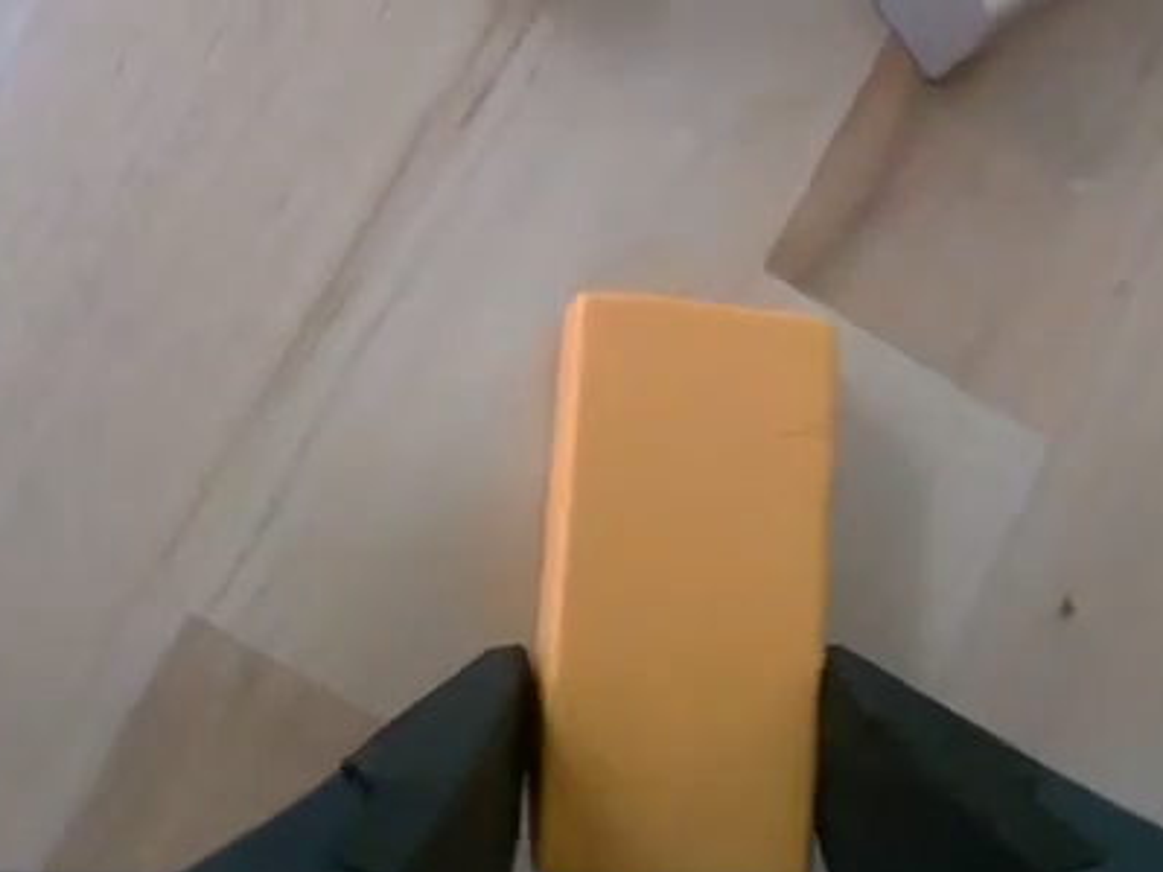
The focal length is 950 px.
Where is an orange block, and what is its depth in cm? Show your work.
Location: (683, 596)
Endpoints: (544, 583), (826, 600)
Apparent size = sqrt((826 - 544)^2 + (600 - 583)^2) = 283 px
Physical size: about 2.8 cm
Distance = focal length * physical size / apparent size = 950 * 2.8 / 283 = 9.4 cm
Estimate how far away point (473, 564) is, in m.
0.10
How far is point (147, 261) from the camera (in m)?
0.10
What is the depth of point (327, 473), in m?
0.10
